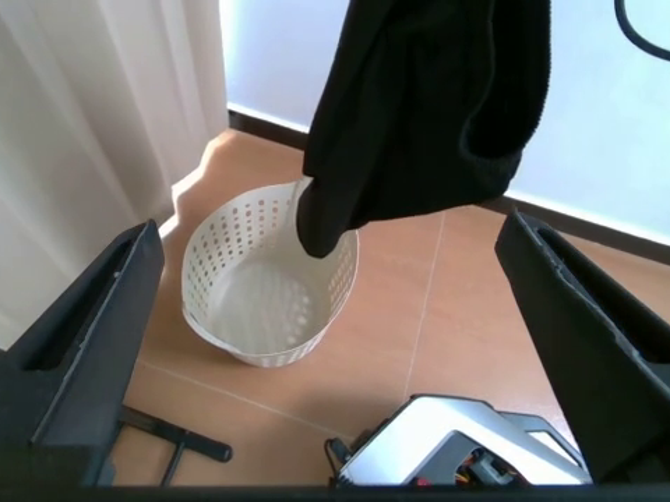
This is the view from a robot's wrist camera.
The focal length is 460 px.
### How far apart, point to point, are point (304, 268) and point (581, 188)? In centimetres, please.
87.2 centimetres

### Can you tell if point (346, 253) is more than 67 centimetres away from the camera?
yes

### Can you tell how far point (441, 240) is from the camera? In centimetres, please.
156.1 centimetres

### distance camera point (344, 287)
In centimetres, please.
115.3 centimetres

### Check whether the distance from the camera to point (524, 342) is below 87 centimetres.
no

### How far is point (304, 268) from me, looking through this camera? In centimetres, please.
134.0 centimetres

